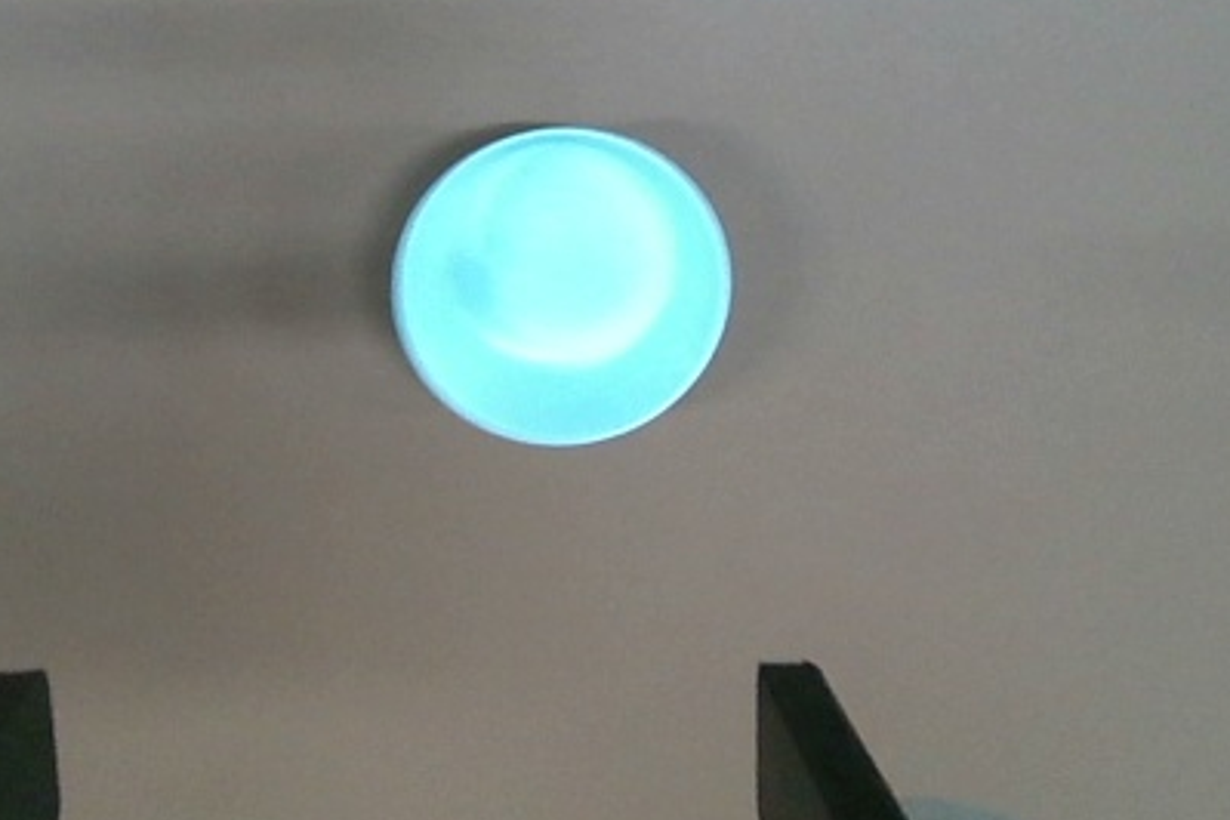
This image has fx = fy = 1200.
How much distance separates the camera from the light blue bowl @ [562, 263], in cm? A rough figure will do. 47 centimeters
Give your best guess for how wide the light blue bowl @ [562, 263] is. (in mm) 127 millimeters
